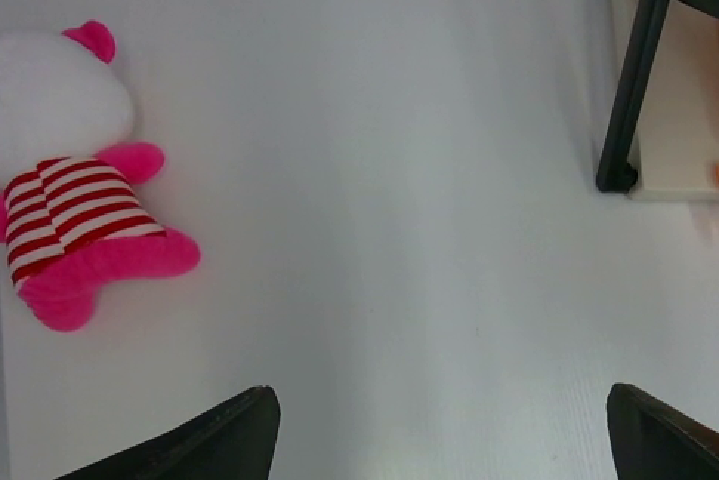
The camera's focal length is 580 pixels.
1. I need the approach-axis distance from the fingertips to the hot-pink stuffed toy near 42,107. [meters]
0.260
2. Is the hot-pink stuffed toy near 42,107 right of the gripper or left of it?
left
